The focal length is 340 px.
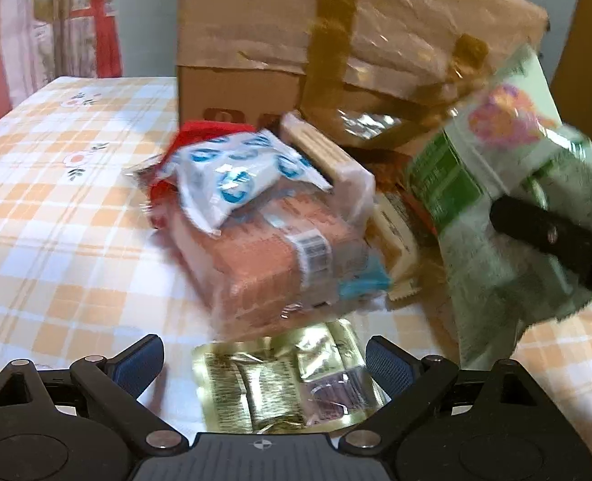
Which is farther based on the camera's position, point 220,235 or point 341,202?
point 341,202

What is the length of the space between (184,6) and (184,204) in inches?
6.11

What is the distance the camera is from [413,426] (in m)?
0.065

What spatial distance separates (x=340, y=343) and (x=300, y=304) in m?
0.030

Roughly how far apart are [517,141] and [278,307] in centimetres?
15.2

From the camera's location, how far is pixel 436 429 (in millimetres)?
59

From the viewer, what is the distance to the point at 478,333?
159 millimetres

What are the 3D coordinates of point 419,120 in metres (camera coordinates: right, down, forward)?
(0.105, -0.100, 0.259)

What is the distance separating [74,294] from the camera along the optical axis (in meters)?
0.166

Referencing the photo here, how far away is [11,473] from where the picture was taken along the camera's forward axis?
32 millimetres

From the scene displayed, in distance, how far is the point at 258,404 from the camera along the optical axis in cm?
14.2

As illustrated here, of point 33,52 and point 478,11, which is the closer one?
point 478,11

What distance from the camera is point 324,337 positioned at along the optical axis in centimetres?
17.4

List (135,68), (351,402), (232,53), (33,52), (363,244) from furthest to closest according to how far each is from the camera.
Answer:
1. (135,68)
2. (33,52)
3. (232,53)
4. (363,244)
5. (351,402)

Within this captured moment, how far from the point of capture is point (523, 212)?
0.418 ft

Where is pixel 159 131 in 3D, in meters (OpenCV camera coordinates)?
(-0.136, -0.113, 0.314)

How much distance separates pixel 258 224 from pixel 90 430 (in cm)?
12.6
